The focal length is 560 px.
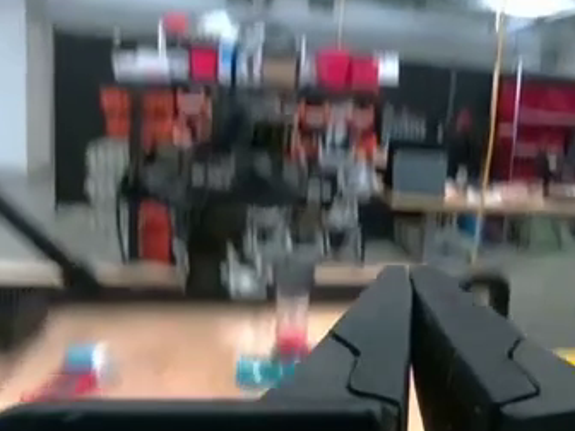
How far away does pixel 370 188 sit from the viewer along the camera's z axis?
90.14 inches

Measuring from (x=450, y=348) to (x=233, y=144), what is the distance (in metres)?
0.608

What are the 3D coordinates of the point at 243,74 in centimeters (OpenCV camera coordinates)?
(-18.1, -61.1, 240.5)

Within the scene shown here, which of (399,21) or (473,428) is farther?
(399,21)

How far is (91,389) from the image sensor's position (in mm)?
552

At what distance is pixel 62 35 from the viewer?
4257mm

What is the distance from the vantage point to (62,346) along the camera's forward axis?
64.8cm

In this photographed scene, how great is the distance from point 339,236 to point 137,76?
1.129 metres

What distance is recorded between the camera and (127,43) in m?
4.286

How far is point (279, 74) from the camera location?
2281mm

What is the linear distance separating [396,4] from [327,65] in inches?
92.07

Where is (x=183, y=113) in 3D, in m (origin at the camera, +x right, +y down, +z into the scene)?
(-0.447, -0.451, 2.494)

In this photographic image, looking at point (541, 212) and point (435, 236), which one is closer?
point (541, 212)

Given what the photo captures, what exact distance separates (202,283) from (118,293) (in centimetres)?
10.7

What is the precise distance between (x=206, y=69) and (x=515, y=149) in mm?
2229

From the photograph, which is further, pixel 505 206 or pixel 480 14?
pixel 480 14

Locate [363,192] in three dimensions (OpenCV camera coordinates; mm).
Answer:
(322, -97, 2286)

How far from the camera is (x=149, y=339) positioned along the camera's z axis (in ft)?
2.208

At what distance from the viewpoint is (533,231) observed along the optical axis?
151.31 inches

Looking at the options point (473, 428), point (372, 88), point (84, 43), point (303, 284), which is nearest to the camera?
point (473, 428)

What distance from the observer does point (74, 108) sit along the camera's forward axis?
417.9 cm

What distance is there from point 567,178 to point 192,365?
266.6cm

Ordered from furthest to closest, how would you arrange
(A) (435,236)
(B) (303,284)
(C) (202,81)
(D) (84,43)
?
(D) (84,43) → (A) (435,236) → (C) (202,81) → (B) (303,284)
